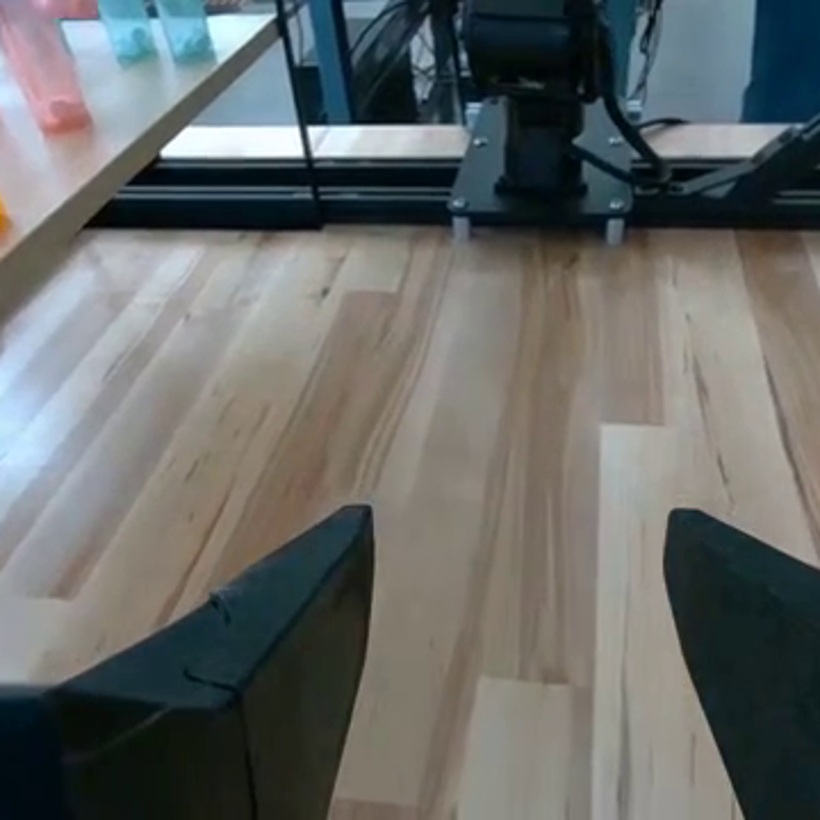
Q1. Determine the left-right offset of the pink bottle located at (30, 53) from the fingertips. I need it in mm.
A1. 200 left

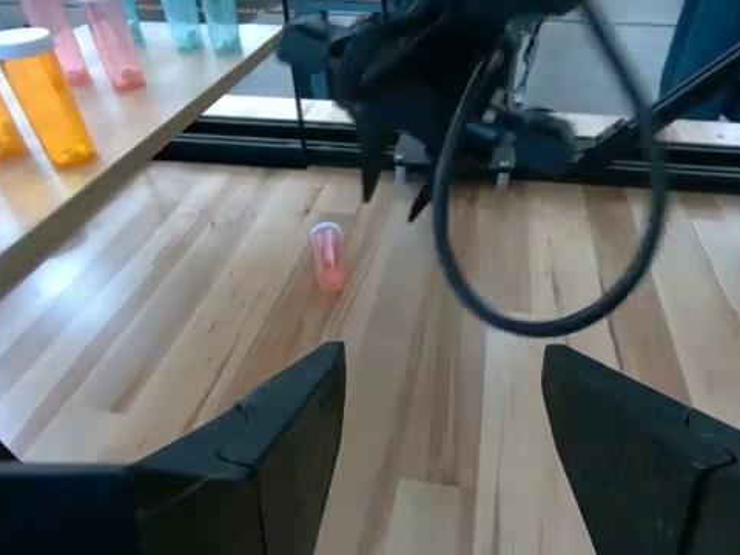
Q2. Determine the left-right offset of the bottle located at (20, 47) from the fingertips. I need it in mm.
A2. 186 left

